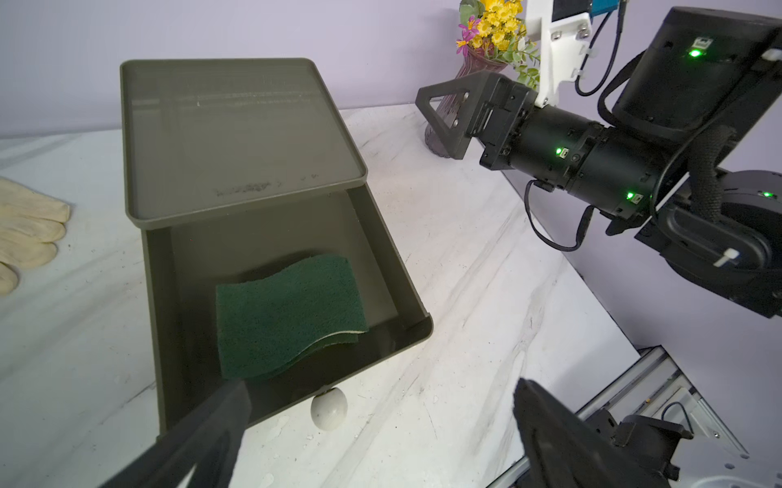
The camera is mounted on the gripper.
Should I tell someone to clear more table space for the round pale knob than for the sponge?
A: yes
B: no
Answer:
B
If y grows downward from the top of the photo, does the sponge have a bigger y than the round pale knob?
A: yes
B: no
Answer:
B
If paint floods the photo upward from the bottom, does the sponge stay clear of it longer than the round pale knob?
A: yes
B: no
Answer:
A
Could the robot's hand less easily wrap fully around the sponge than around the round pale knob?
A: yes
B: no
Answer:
A
